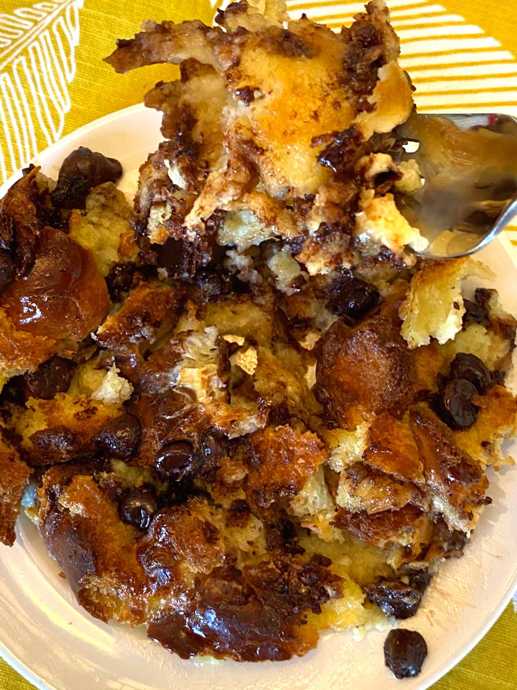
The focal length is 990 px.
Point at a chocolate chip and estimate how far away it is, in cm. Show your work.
Location: (83, 176)
Endpoints: (52, 201), (114, 158)
Size in the image = sqrt((114 - 52)^2 + (201 - 158)^2) = 75 px
Physical size ≈ 2.1 cm
Depth = focal length * physical size / size in the image = 990 * 2.1 / 75 = 27.7 cm
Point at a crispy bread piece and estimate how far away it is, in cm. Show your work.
Location: (92, 545)
Endpoints: (52, 467), (134, 624)
Size in the image = sqrt((134 - 52)^2 + (624 - 467)^2) = 177 px
Physical size ≈ 4.5 cm
Depth = focal length * physical size / size in the image = 990 * 4.5 / 177 = 25.2 cm
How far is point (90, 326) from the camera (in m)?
0.26
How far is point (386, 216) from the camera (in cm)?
21.7
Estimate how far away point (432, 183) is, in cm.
23.9
